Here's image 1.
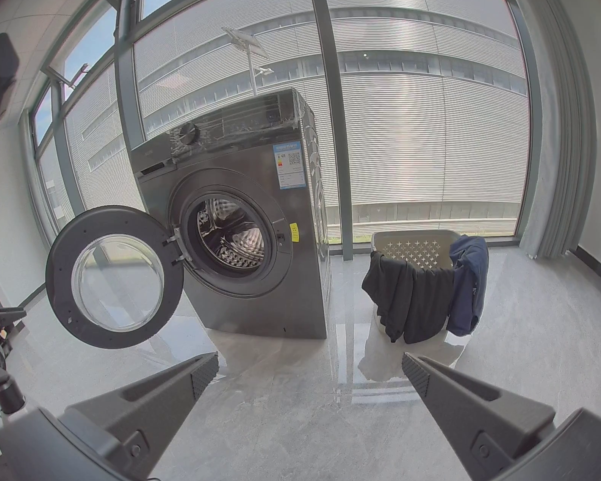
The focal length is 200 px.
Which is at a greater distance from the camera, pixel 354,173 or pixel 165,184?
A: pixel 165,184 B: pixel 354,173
B: pixel 354,173
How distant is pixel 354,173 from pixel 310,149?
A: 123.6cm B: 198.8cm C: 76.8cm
C: 76.8cm
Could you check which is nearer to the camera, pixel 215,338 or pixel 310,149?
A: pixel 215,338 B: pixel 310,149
B: pixel 310,149
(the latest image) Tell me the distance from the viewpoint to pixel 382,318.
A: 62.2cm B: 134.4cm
A: 62.2cm
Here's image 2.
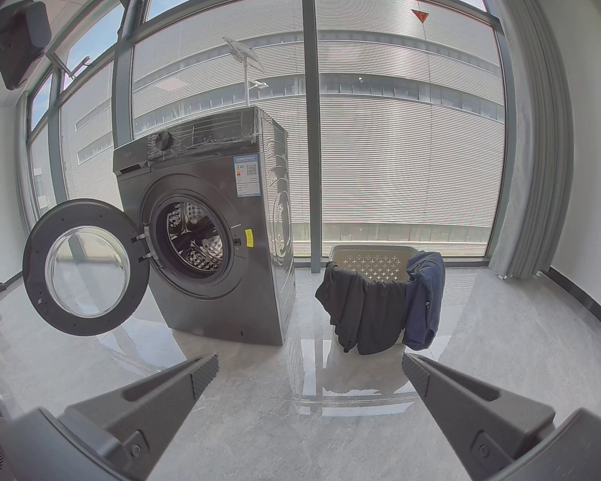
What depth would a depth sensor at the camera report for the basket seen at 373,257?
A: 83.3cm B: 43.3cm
A: 83.3cm
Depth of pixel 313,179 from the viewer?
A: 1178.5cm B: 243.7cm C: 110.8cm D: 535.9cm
C: 110.8cm
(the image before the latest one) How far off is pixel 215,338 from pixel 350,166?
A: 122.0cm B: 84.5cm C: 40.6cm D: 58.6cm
A: 122.0cm
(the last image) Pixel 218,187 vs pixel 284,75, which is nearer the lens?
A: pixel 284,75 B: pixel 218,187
B: pixel 218,187
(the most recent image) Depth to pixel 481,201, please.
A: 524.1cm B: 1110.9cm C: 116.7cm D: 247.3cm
C: 116.7cm
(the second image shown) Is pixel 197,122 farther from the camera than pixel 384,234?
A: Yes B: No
B: No
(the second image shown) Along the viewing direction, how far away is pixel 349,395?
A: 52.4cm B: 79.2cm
A: 52.4cm
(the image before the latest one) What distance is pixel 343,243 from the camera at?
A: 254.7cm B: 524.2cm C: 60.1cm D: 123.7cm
D: 123.7cm
